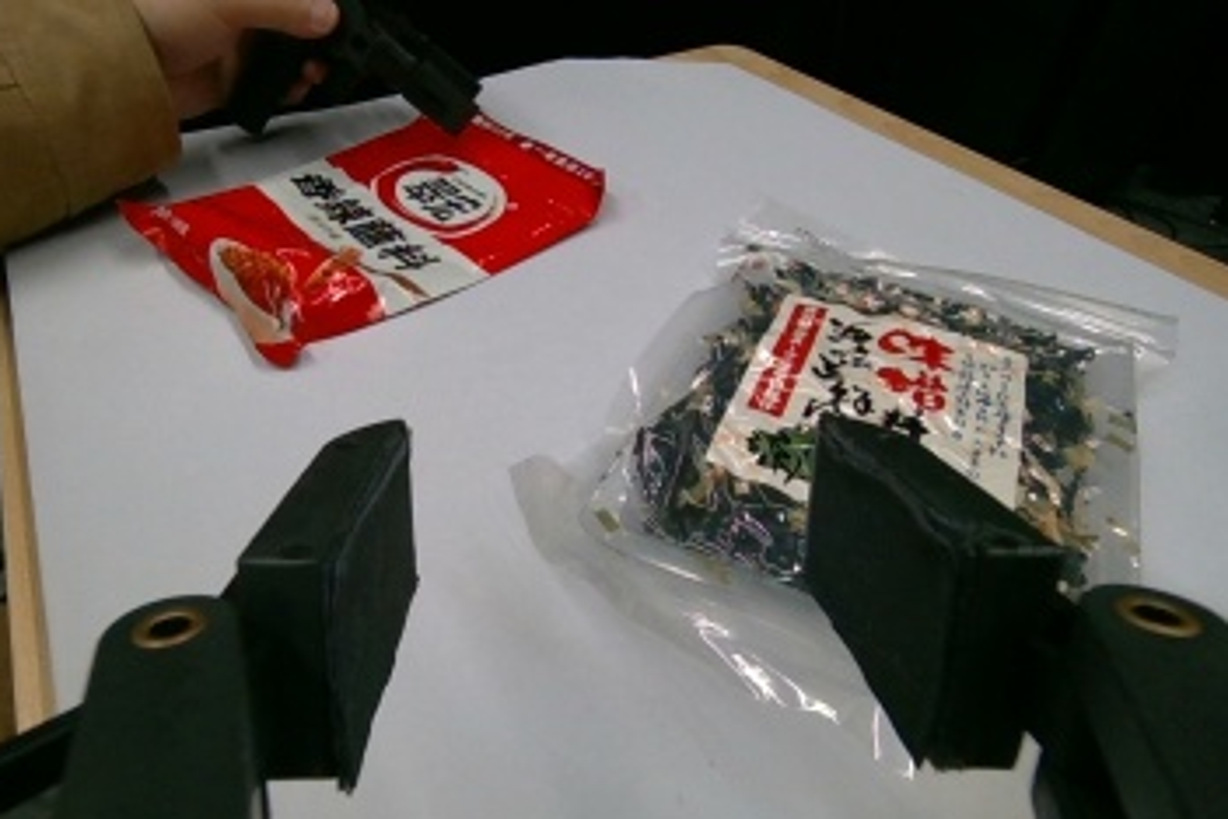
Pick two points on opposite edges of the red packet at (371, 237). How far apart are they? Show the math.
Real size ≈ 21.5 cm
Endpoints: (204, 285), (601, 173)
Apparent size = sqrt((601 - 204)^2 + (285 - 173)^2) = 412 px
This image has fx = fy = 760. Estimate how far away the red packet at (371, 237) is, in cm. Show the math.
Distance from the camera = focal length * real size / apparent size = 760 * 21.5 / 412 = 39.7 cm
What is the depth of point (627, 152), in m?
0.473
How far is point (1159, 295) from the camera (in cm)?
36.3
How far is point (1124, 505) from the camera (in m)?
0.255
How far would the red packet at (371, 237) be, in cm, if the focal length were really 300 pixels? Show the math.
Distance from the camera = focal length * real size / apparent size = 300 * 21.5 / 412 = 15.7 cm
